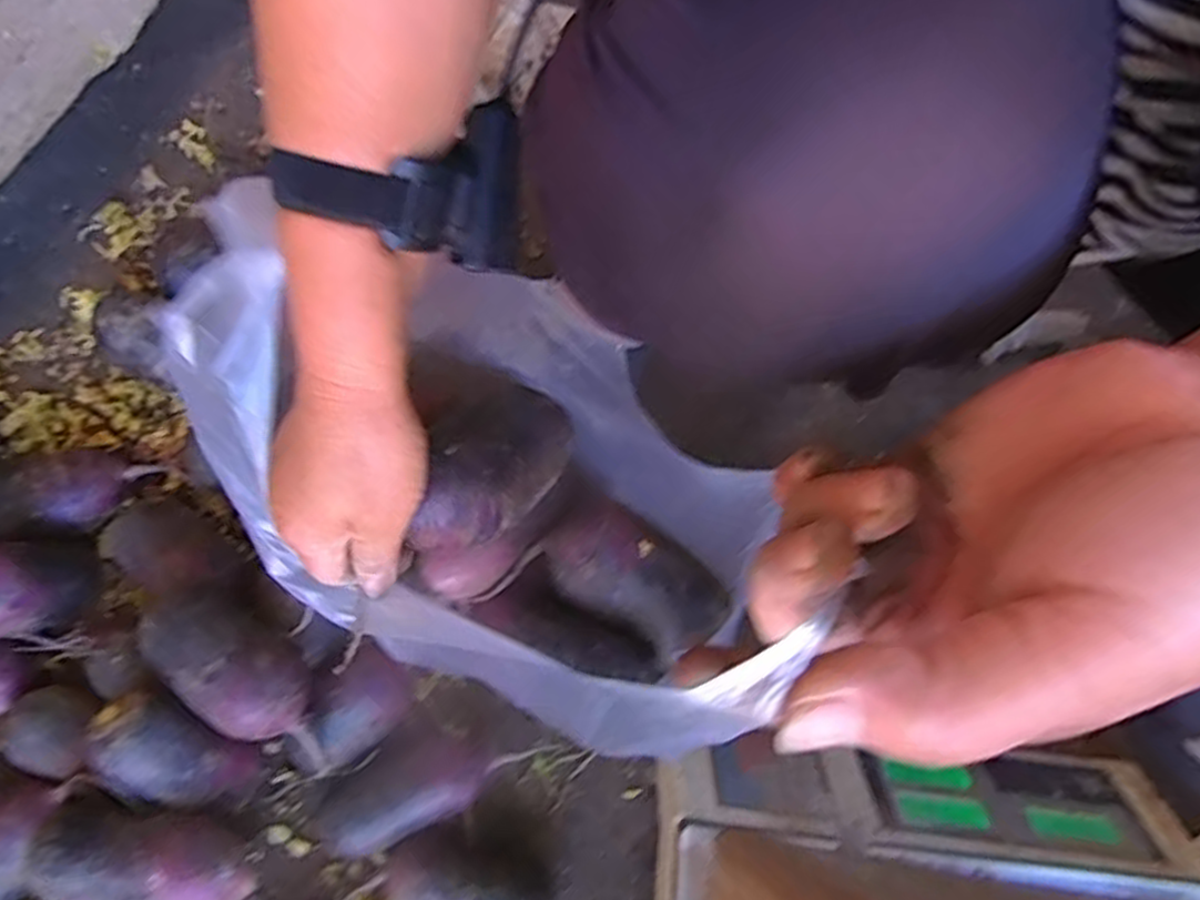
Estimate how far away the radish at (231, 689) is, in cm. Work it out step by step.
Opposite edges: (140, 618), (326, 764)
Actual span ≈ 15.6 cm
Span in pixels = √((326 − 140)² + (764 − 618)²) = 236 px
Focal length ≈ 800 px
Depth = focal length × actual span / span in pixels = 800 × 15.6 / 236 = 52.9 cm
